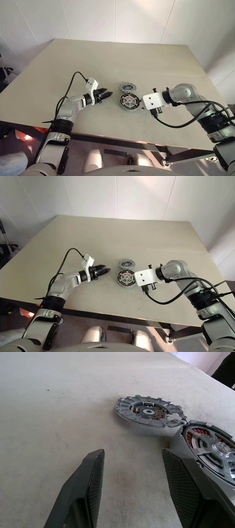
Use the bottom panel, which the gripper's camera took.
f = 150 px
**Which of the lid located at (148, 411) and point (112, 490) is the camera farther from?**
lid located at (148, 411)

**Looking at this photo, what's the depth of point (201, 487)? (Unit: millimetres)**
61

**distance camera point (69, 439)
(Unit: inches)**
5.5

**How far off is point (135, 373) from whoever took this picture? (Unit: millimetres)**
302

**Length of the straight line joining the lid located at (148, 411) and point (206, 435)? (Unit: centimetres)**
7.1

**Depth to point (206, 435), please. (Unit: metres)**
0.149

